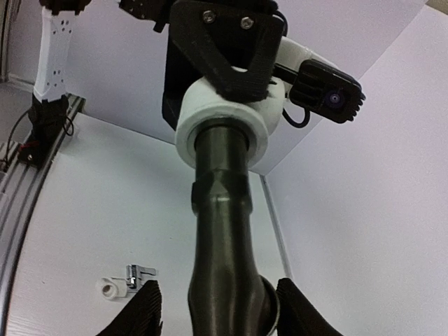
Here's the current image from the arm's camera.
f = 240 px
Query: If the camera's far clipping plane were pulled steadily inward, which of the white elbow fitting at (225, 122) or the black faucet at (220, 245) would get clipped first?
Result: the white elbow fitting
Query: Sliding a ruler held flat across the picture from its bottom edge upward, which of the white elbow fitting at (225, 122) or the black faucet at (220, 245) does the ruler reach first?
Result: the black faucet
Query: Would a student be correct in claiming the camera is closer to the black faucet at (220, 245) than to the white elbow fitting at (225, 122)?
Result: yes
